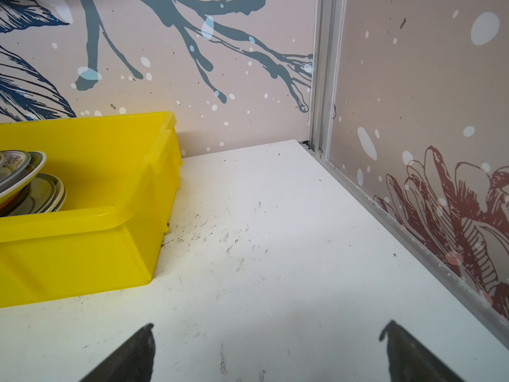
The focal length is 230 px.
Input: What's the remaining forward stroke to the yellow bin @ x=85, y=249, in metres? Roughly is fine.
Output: 0.09 m.
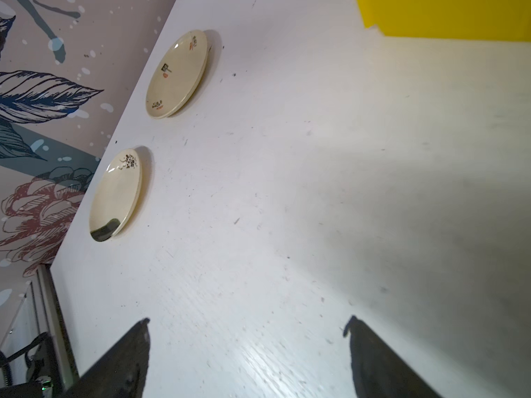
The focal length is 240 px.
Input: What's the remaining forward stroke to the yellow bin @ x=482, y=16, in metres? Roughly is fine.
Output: 0.11 m.
